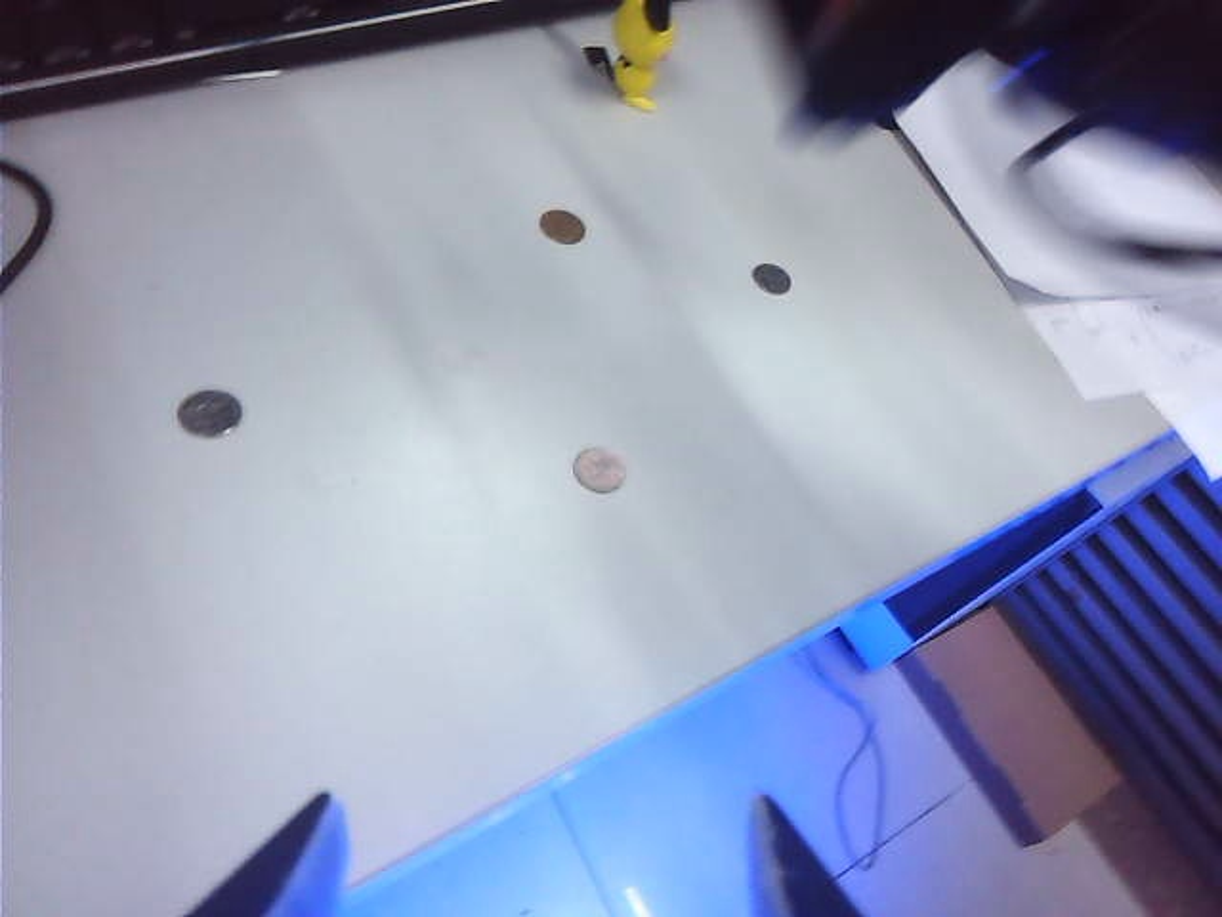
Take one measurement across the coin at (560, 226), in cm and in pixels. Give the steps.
True span ≈ 2.1 cm
Opposite edges: (539, 222), (585, 231)
Span in the image = √((585 - 539)² + (231 - 222)²) = 47 px
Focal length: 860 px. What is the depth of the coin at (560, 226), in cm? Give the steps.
Depth = focal length × true span / span in the image = 860 × 2.1 / 47 = 38.4 cm
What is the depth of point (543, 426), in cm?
32.0
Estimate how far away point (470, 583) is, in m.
0.278
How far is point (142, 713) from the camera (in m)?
0.234
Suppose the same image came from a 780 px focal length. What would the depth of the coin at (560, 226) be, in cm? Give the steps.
Depth = focal length × true span / span in the image = 780 × 2.1 / 47 = 34.9 cm
